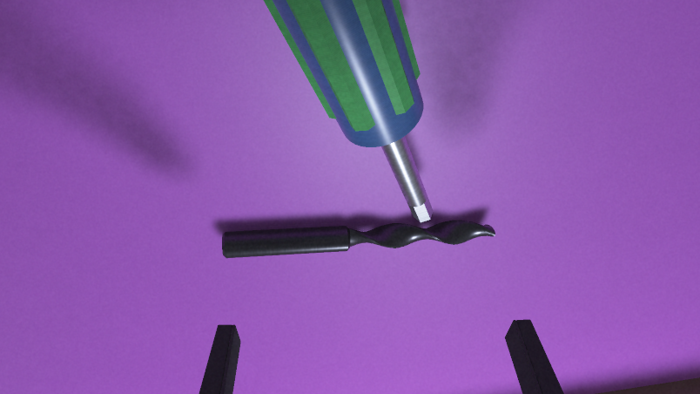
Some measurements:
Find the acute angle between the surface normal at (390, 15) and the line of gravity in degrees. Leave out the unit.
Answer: 70
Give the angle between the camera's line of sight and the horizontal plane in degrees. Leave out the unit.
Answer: 37
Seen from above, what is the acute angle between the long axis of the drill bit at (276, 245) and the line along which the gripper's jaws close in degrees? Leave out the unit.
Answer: 6
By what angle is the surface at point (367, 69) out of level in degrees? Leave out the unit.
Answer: 11
